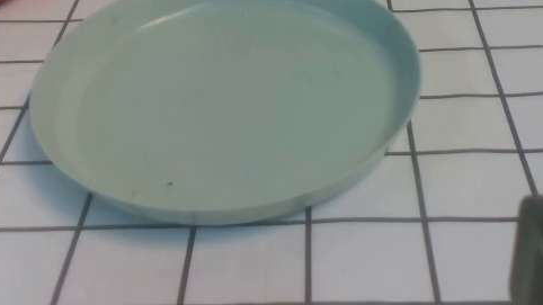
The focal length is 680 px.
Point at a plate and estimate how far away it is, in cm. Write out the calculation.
Location: (225, 96)
Opposite edges: (30, 97), (417, 97)
Size in pixels = 417 − 30 = 387 px
Real size ≈ 18.7 cm
Depth = focal length × real size / size in pixels = 680 × 18.7 / 387 = 32.9 cm
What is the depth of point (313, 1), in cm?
39.9
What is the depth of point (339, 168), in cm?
30.9
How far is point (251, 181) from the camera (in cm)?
30.6
